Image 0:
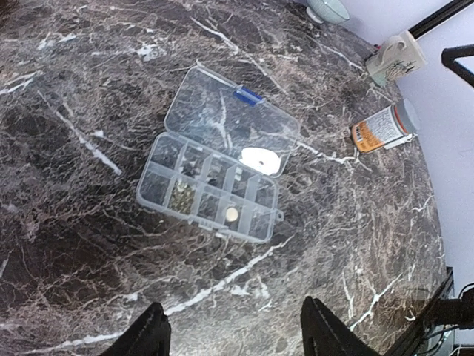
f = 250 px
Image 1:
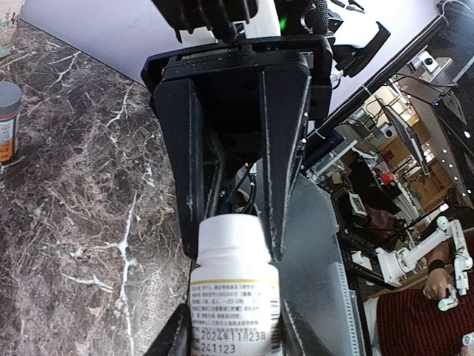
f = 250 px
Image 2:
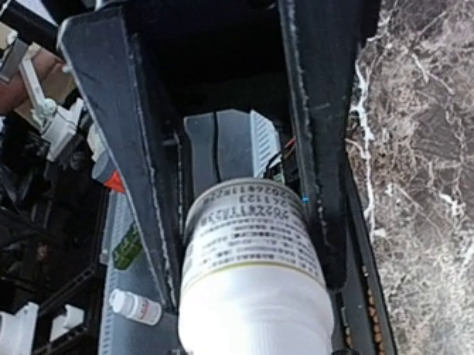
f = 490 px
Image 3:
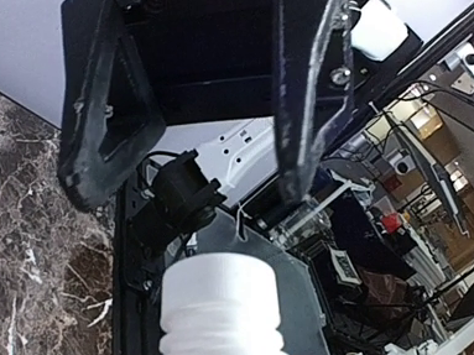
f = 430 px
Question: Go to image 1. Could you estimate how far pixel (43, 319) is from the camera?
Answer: 204 mm

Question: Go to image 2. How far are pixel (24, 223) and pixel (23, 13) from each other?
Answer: 3026 mm

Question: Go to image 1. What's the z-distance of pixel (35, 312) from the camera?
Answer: 203 mm

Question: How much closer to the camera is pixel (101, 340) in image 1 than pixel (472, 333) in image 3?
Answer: 659 mm

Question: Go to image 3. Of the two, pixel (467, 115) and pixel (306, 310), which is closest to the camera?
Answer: pixel (467, 115)

